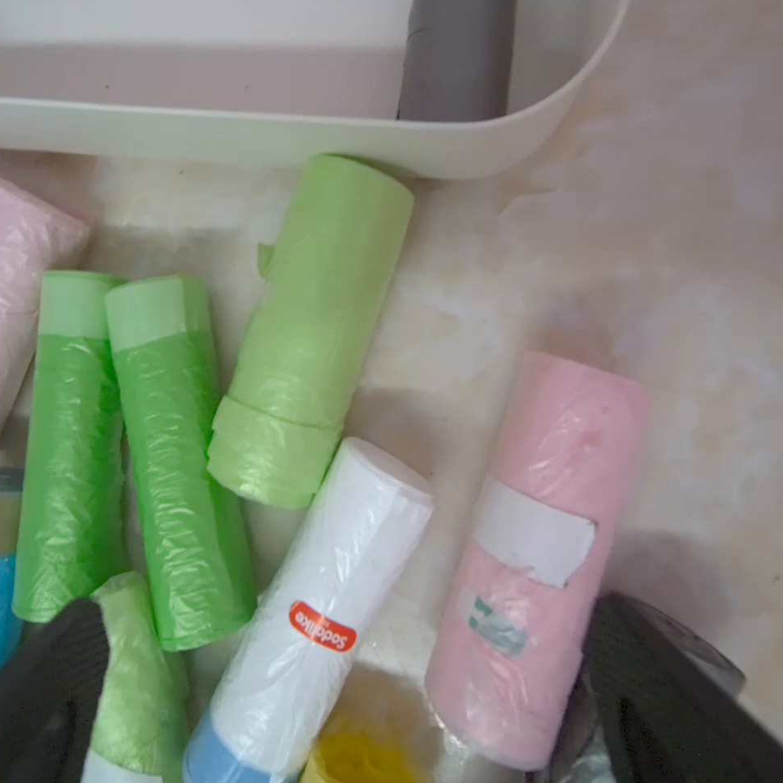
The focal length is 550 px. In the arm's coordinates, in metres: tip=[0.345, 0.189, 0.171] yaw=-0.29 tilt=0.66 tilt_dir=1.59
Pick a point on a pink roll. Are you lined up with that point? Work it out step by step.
Pink roll: at (572, 435)
Going straight down, the gripper lands at: (409, 512)
Offset right in the picture: about 0.057 m
Offset up in the picture: about 0.029 m
Picture right, in the arm's axes = (cos(yaw), sin(yaw)) = (cos(-0.29), sin(-0.29)) = (0.958, -0.286)
Picture up, in the arm's axes = (-sin(yaw), cos(yaw)) = (0.286, 0.958)
Move = offset right * picture right + offset up * picture up = 0.057 * (0.958, -0.286) + 0.029 * (0.286, 0.958) = (0.063, 0.011) m
Goal = tip + move = (0.345, 0.189) + (0.063, 0.011) = (0.408, 0.200) m
Length of the move = sqrt(0.063^2 + 0.011^2) = 0.064 m
Lined up (within 0.02 m)? 0.064 >= 0.02, so no
